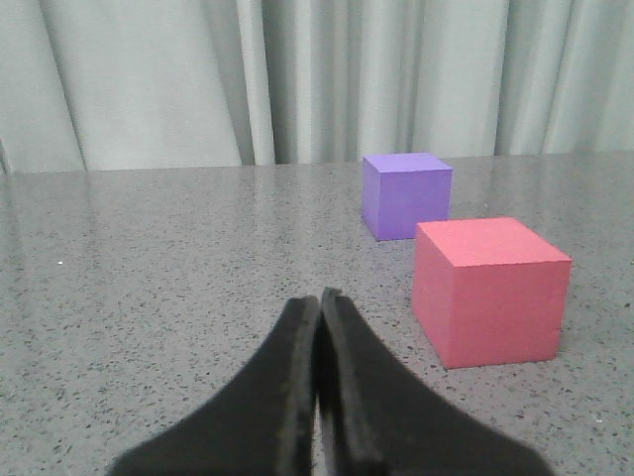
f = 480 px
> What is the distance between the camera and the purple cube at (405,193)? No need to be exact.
39 centimetres.
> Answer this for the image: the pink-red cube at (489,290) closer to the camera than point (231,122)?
Yes.
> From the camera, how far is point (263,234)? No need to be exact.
42 centimetres.
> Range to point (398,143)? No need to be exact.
69 centimetres.
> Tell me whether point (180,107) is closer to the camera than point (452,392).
No.
